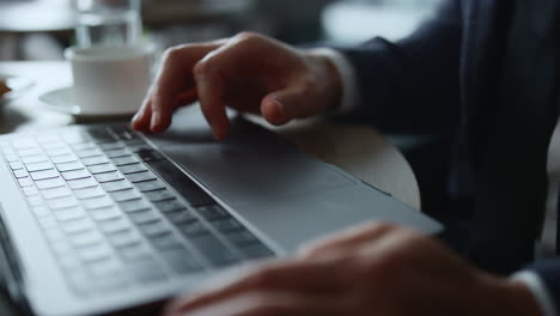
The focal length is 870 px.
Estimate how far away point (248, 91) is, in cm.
91.6
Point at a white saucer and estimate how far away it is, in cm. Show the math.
Location: (71, 105)
Opposite edges: (40, 96), (133, 114)
Size in the image = sqrt((133 - 40)**2 + (114 - 96)**2) = 95 px
Actual size ~ 10.4 cm
Distance = focal length * actual size / size in the image = 870 * 10.4 / 95 = 95.2 cm
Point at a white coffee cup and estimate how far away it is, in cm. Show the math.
Location: (110, 78)
Opposite edges: (74, 83), (151, 72)
Size in the image = sqrt((151 - 74)**2 + (83 - 72)**2) = 78 px
Actual size ~ 8.4 cm
Distance = focal length * actual size / size in the image = 870 * 8.4 / 78 = 93.7 cm
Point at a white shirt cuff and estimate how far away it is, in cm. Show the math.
Location: (345, 78)
Opposite edges: (330, 48), (354, 107)
Size in the image = sqrt((354 - 330)**2 + (107 - 48)**2) = 64 px
Actual size ~ 6.8 cm
Distance = focal length * actual size / size in the image = 870 * 6.8 / 64 = 92.4 cm
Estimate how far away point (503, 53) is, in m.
0.943
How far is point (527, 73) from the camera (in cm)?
91.4
